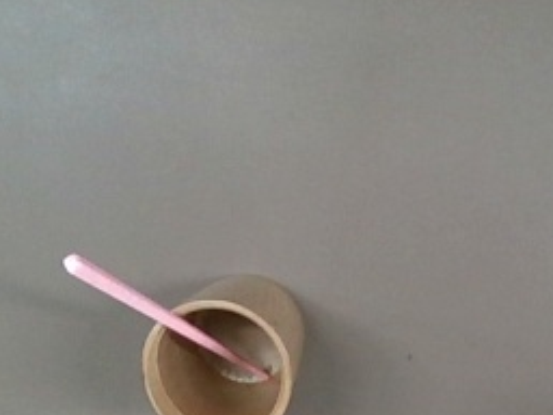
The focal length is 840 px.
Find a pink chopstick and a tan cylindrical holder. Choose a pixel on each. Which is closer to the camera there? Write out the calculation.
Pink chopstick: at (76, 262), depth ≈ 35.6 cm
Tan cylindrical holder: at (206, 400), depth ≈ 50.4 cm
Depths: 35.6 < 50.4
Closer: pink chopstick
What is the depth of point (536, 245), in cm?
55.9
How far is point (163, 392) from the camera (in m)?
0.458
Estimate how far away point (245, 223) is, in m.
0.558
